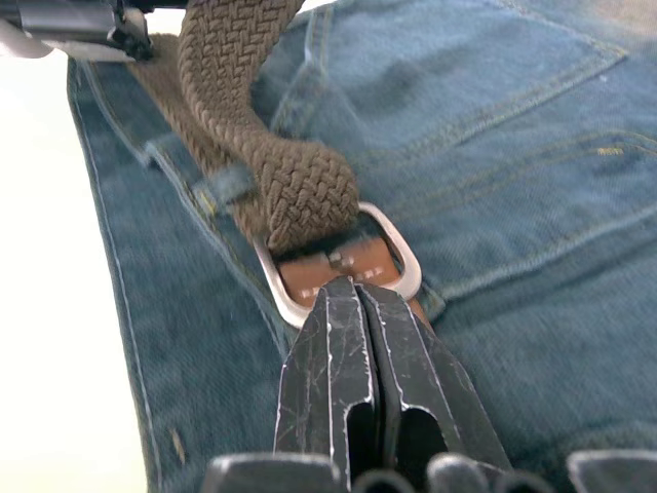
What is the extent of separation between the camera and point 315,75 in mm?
197

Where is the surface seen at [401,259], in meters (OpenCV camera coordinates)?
(0.021, 0.003, 0.121)

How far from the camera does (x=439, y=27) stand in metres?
0.24

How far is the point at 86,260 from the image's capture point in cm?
15.2

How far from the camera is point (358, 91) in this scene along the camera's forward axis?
0.651 feet

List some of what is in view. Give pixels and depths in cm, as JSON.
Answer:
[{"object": "braided strap", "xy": [277, 154], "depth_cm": 12.3}, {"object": "silver buckle", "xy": [408, 257], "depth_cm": 12.1}]

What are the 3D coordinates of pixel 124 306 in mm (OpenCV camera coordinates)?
(-66, 18, 130)

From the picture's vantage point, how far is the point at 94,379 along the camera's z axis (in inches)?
4.85

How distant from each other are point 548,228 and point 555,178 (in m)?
0.03

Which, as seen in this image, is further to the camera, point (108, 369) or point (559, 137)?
point (559, 137)

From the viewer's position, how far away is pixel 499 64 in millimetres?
215

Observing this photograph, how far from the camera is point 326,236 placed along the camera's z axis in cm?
12.8

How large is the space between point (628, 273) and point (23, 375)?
0.19 m

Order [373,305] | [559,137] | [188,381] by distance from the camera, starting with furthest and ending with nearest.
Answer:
[559,137]
[188,381]
[373,305]

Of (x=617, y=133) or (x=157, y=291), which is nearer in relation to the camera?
(x=157, y=291)

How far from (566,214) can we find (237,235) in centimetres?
11.5

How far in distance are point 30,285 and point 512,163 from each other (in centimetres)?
19.0

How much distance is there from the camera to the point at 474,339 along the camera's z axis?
0.363 ft
